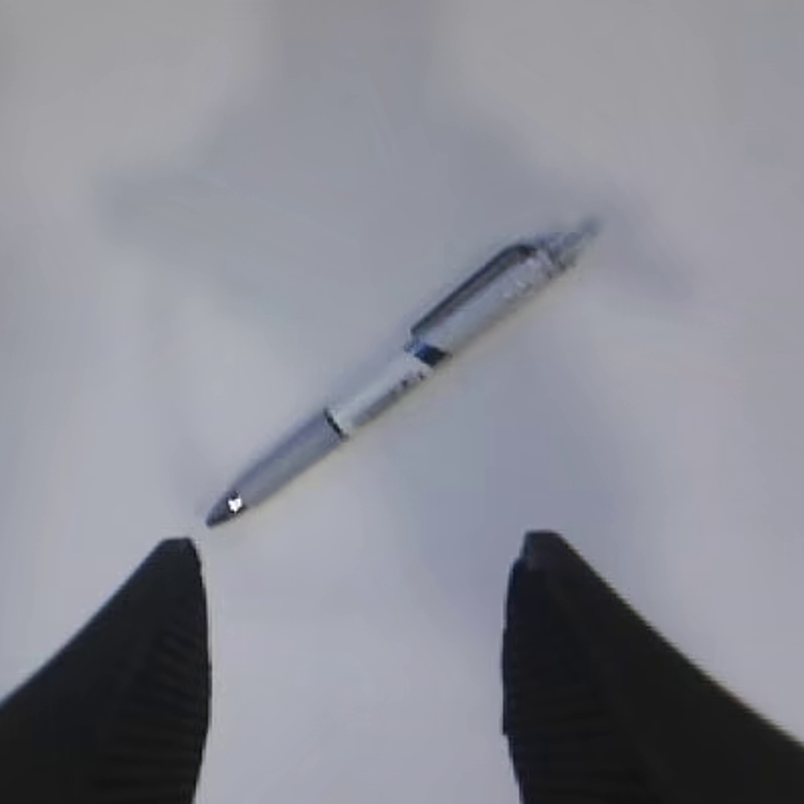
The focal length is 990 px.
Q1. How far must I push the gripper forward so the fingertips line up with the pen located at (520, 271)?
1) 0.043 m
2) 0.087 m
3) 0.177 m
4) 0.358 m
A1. 3) 0.177 m

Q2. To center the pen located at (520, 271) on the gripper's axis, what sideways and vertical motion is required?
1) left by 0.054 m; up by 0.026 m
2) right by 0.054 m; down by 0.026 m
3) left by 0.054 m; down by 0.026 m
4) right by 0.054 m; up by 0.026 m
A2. 2) right by 0.054 m; down by 0.026 m

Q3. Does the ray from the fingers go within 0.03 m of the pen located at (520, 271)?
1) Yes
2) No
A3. 2) No

